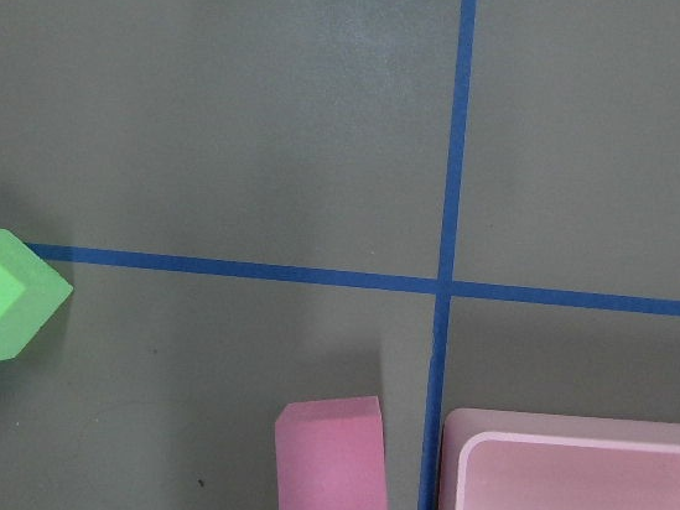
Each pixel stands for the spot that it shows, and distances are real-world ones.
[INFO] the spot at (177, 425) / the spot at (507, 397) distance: 0.215 m
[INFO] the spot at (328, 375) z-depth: 0.372 m
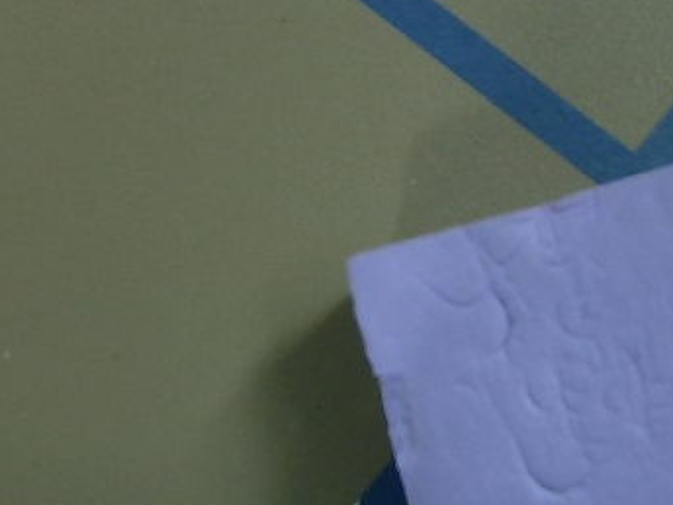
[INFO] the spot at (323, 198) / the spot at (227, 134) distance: 0.026 m
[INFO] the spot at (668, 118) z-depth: 0.188 m
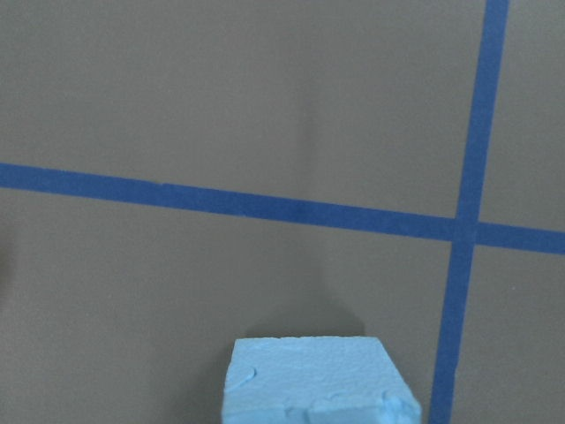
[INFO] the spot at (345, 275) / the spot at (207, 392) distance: 0.076 m
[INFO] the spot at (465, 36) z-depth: 0.170 m
